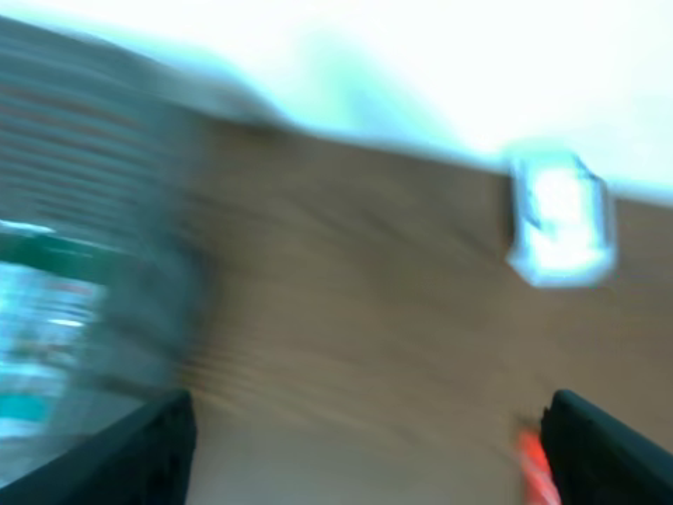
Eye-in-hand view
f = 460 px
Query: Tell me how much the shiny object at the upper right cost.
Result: The photo can't show what the shiny object cost, so I can't tell.
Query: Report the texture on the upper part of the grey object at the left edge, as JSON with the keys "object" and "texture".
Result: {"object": "grey object at the left edge", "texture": "parallel ridges or stripes"}
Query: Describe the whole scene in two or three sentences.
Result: A blurry view looks down on a brown surface with a bright white area along the top. A grey ridged container with something green and white in it is at the left, and a small shiny, pale object sits at the upper right. Two dark gripper fingers show at the bottom corners, with part of a red object beside the right one.
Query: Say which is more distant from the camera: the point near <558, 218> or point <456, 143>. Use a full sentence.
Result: For the point near <558, 218> versus point <456, 143>, the deeper object is point <456, 143>.
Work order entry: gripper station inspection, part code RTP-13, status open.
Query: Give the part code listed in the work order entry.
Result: The part code listed is RTP-13.
